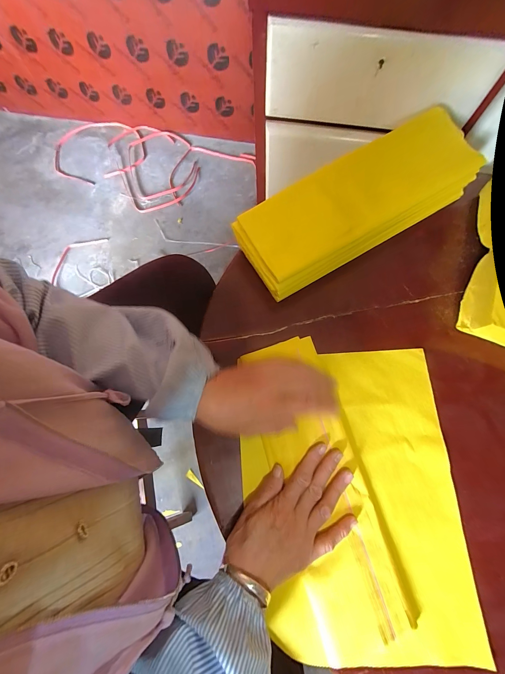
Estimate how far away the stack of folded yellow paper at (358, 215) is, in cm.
38.6
